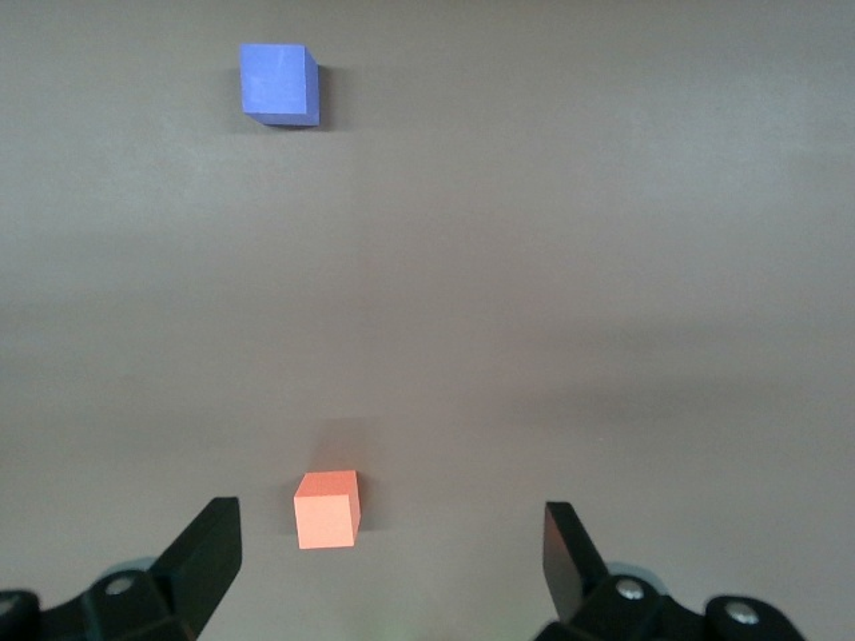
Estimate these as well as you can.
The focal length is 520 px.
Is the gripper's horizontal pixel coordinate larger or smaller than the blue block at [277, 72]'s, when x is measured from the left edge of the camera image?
Larger
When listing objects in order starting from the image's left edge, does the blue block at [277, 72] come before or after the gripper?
Before
